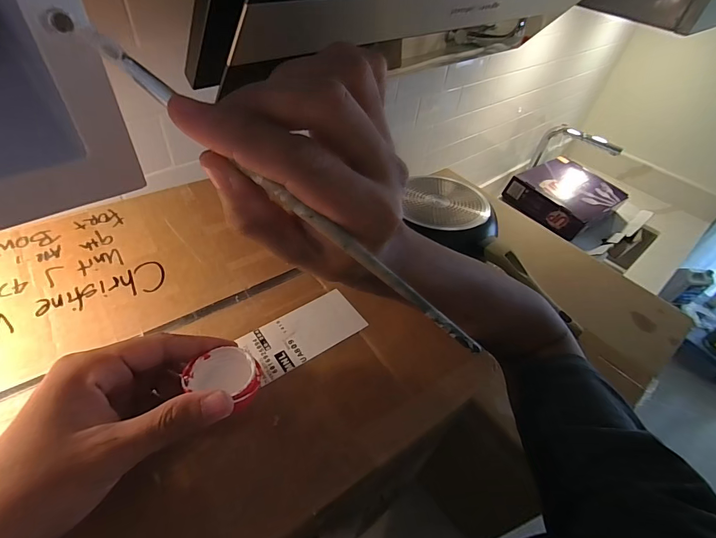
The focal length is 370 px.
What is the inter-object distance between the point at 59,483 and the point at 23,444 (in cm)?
2.6

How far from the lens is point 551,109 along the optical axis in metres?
1.224

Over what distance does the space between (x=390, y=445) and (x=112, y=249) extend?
0.316 metres

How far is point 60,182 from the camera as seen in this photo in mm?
155

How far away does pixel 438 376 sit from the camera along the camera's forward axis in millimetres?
292

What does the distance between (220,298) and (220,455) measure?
0.141 meters

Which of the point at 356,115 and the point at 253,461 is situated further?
the point at 253,461

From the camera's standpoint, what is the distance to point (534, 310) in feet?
1.137

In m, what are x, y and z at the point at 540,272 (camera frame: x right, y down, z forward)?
(0.380, 0.008, 0.769)

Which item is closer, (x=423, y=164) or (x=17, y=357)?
(x=17, y=357)

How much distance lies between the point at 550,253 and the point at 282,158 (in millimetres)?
732

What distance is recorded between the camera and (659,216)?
4.143 ft

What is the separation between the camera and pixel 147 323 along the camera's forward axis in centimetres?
31.2

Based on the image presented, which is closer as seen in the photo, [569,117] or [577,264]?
[577,264]

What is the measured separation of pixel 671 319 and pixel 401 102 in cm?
61.1

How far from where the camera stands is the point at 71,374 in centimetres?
19.8

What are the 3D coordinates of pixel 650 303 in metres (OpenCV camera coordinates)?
(0.483, 0.057, 0.611)

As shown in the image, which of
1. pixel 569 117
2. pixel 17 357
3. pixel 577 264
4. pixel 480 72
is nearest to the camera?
pixel 17 357

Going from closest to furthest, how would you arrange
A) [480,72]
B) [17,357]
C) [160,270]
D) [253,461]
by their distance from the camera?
1. [253,461]
2. [17,357]
3. [160,270]
4. [480,72]

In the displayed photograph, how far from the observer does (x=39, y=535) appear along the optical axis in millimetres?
173

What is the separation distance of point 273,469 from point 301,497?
2.5 cm

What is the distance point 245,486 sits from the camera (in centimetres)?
23.0

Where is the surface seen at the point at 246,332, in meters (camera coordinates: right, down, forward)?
(-0.095, 0.054, 0.316)
